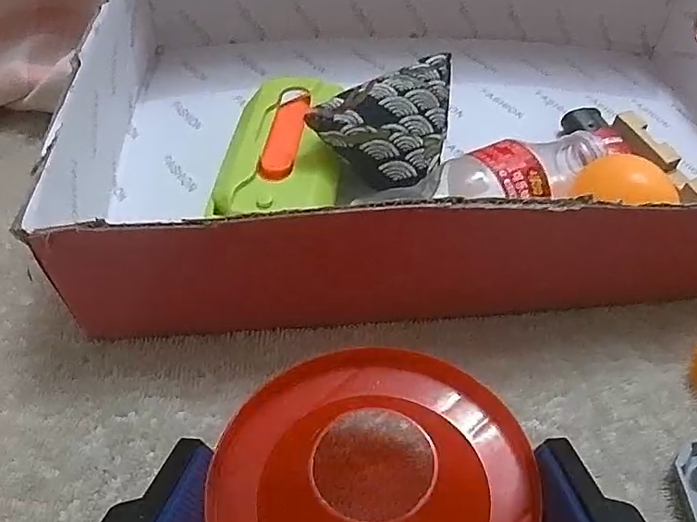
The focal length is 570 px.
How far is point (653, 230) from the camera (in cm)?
14.3
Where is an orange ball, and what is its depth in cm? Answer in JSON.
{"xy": [621, 182], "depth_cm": 16.1}
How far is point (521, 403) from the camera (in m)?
0.152
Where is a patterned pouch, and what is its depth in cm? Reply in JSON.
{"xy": [396, 127], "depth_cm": 17.1}
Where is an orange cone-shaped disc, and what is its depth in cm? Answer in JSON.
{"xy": [373, 515], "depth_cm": 9.4}
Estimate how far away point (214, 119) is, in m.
0.215
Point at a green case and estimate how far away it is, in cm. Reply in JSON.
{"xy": [240, 168], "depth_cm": 17.3}
